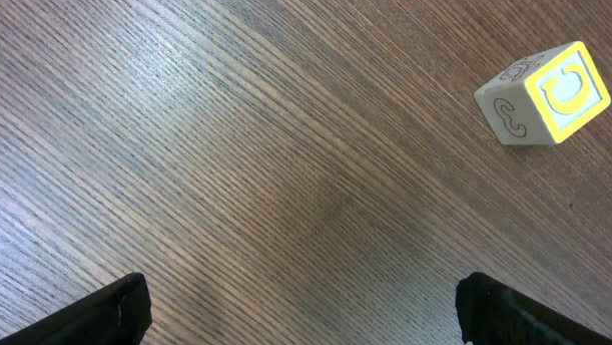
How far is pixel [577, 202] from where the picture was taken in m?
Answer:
0.167
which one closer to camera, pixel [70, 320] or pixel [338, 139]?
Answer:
pixel [70, 320]
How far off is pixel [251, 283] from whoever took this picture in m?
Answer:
0.147
